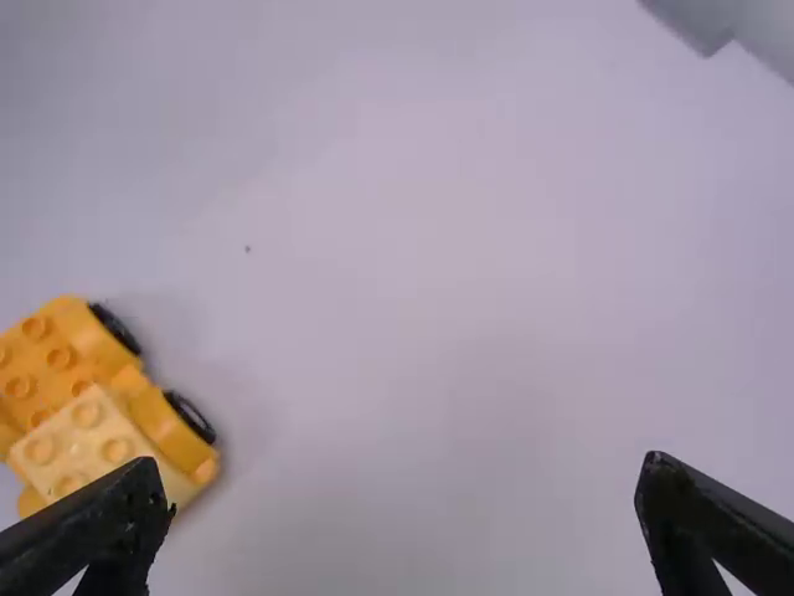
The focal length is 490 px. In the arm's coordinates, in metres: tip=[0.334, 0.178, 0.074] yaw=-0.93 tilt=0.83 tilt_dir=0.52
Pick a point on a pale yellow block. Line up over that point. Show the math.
Pale yellow block: at (87, 440)
Where the gripper would land: (368, 488)
Offset right in the picture ≈ -0.093 m
Offset up in the picture ≈ 0.014 m
Picture right, in the arm's axes = (cos(yaw), sin(yaw)) = (cos(-0.93), sin(-0.93)) = (0.598, -0.802)
Picture up, in the arm's axes = (-sin(yaw), cos(yaw)) = (0.802, 0.598)
Move = offset right × picture right + offset up × picture up = -0.093 × (0.598, -0.802) + 0.014 × (0.802, 0.598) = (-0.044, 0.083) m
New position = tip + move = (0.334, 0.178) + (-0.044, 0.083) = (0.290, 0.261) m
Distance to move = √((-0.044)² + 0.083²) = 0.094 m
Lined up to begin with (within 0.02 m)? 0.094 ≥ 0.02, so no
